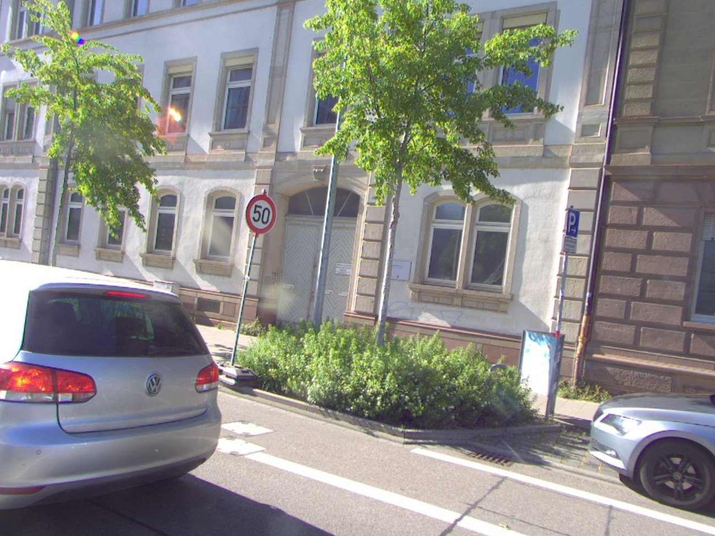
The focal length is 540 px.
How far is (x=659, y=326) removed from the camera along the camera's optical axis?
1009 centimetres

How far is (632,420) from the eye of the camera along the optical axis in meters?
5.84

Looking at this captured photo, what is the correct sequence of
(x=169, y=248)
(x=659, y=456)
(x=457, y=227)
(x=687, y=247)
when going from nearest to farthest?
1. (x=659, y=456)
2. (x=687, y=247)
3. (x=457, y=227)
4. (x=169, y=248)

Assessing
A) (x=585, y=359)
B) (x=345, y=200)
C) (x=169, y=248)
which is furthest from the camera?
(x=169, y=248)

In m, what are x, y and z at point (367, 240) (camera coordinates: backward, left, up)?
(-13.22, -0.24, 0.64)

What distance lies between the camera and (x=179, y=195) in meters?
16.6

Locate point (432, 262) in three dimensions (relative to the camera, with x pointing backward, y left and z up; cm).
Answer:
(-1268, -174, 12)

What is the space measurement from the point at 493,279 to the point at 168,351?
9600 millimetres

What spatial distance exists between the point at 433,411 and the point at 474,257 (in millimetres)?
5854

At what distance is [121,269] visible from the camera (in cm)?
1771

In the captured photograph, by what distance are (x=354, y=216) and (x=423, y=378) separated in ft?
25.2

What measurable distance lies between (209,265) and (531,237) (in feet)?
29.7

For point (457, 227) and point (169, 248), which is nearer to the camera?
point (457, 227)

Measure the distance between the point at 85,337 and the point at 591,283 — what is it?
9.79m

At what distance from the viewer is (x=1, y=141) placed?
2174 cm

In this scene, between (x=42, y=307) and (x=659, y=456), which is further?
(x=659, y=456)

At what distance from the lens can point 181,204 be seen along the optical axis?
16.5 m

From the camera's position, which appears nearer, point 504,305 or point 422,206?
point 504,305

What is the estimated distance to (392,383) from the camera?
273 inches

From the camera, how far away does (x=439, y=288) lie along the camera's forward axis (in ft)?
39.9

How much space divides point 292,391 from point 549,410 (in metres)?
4.30

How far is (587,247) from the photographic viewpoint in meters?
10.8

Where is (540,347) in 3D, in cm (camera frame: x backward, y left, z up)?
(-846, -284, -119)
